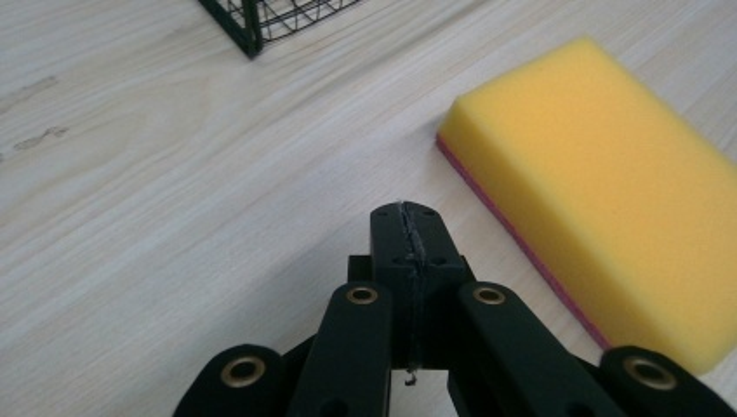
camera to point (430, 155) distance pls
6.3 inches
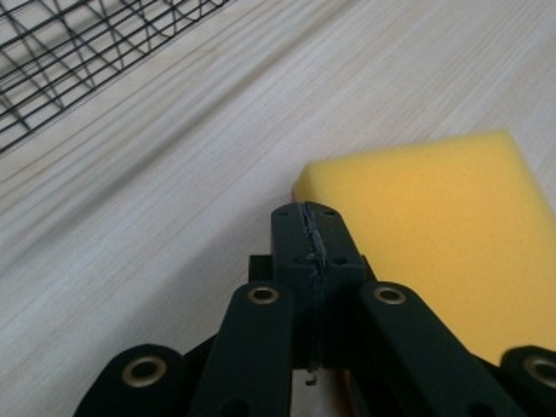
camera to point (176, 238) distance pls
5.0 inches
